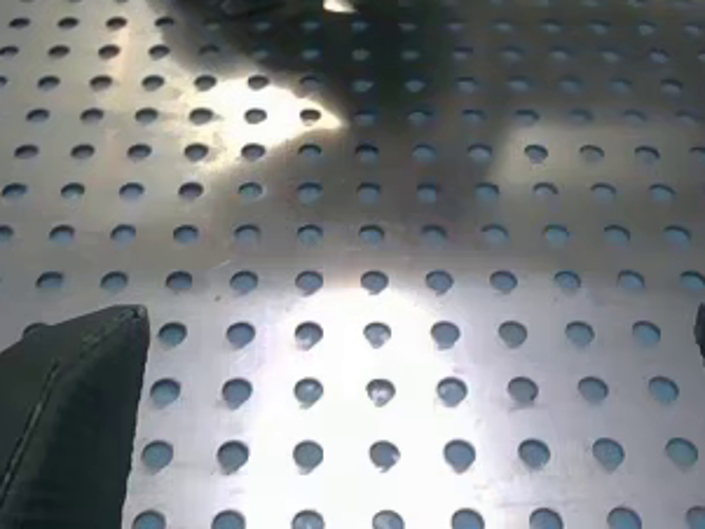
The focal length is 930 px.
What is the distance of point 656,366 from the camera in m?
0.198

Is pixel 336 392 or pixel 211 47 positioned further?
pixel 211 47

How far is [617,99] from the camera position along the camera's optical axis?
26.2 centimetres

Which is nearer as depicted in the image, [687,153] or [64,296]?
[64,296]

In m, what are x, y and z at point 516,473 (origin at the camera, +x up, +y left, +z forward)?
(-0.041, -0.032, 0.181)

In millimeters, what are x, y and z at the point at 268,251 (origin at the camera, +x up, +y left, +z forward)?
(3, 20, 219)

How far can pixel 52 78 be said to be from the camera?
0.261 metres

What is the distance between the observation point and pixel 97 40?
274 mm

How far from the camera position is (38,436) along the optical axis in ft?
0.237

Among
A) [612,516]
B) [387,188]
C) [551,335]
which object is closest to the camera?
[612,516]

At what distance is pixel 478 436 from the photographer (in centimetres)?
18.6

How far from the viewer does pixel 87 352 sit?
8.5 cm

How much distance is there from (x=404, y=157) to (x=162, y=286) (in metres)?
0.074

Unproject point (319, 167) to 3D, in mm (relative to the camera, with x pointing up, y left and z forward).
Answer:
(25, 9, 240)

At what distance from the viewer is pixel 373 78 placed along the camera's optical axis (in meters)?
0.267

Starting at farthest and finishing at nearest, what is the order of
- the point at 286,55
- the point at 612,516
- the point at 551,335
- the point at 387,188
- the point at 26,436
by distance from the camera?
the point at 286,55 > the point at 387,188 > the point at 551,335 > the point at 612,516 > the point at 26,436

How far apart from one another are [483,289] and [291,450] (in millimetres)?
61

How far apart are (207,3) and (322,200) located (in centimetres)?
9.6

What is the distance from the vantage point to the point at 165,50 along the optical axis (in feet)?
0.896

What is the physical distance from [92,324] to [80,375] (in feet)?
0.038

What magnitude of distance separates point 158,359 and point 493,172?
0.327 ft

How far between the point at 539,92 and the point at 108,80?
0.124 meters

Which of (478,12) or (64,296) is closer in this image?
(64,296)
